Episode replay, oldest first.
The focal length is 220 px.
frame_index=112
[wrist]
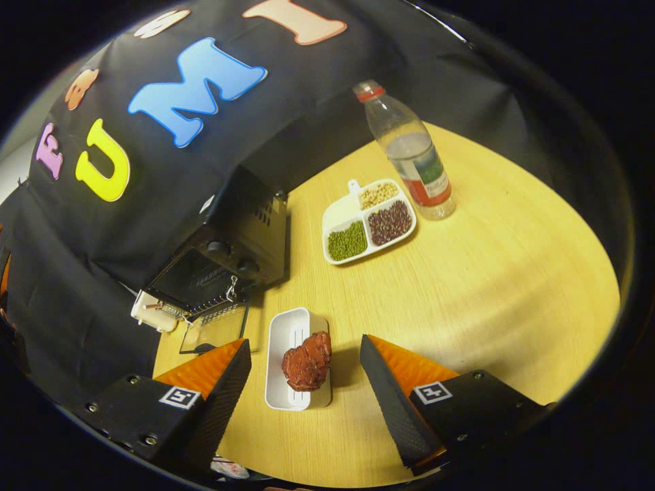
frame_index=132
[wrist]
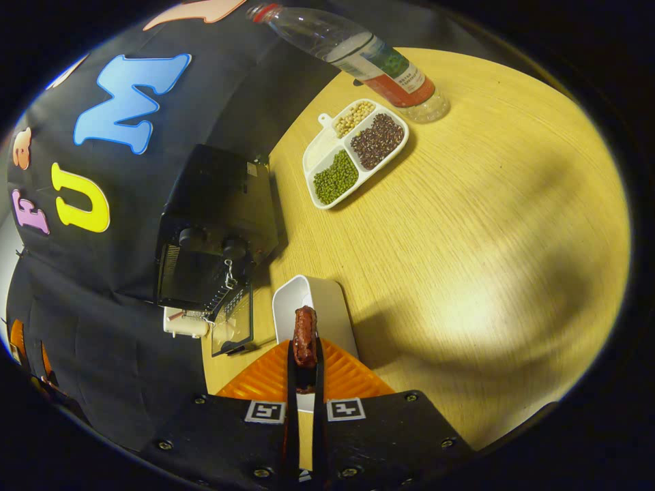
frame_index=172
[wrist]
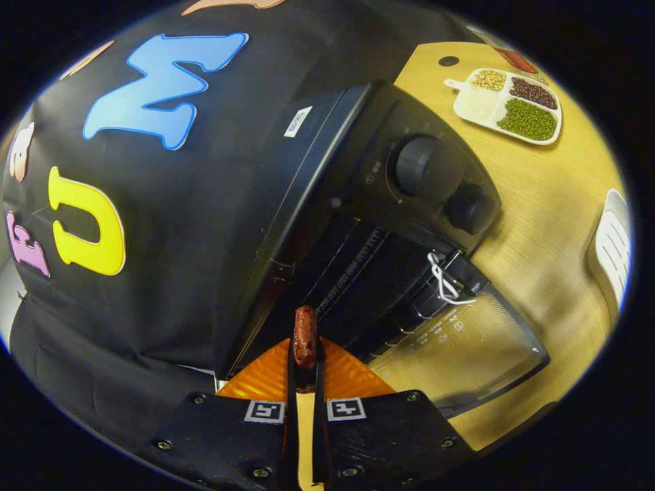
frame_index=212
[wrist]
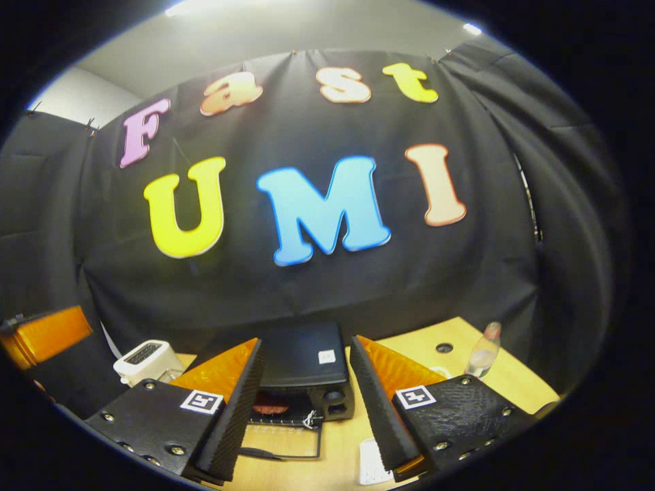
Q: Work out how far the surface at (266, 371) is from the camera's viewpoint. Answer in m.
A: Roughly 0.341 metres from the viewpoint.
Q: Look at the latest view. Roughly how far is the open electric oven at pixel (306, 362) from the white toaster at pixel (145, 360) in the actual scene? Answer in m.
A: Approximately 0.470 metres.
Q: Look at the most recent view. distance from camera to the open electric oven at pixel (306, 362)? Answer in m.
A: That's 0.365 metres.
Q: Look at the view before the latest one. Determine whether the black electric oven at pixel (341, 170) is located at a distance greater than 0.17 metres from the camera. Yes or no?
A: no
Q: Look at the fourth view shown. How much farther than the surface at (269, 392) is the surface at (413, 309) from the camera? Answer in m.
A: Roughly 0.352 metres farther from the camera.
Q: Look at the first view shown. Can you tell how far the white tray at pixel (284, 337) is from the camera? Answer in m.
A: About 0.281 metres.
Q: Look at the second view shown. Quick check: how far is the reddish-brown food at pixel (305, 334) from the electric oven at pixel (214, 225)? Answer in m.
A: 0.224 metres
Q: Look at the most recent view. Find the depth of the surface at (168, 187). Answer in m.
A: Around 0.536 metres.
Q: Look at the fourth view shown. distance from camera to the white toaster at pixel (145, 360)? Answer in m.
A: It's 0.362 metres away.
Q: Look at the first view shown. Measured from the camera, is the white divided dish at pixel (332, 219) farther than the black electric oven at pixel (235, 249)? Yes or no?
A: yes
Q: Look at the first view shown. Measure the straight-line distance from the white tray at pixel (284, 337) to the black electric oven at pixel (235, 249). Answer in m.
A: Straight line: 0.175 metres.
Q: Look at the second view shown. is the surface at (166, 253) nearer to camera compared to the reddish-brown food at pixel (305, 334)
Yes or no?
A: no
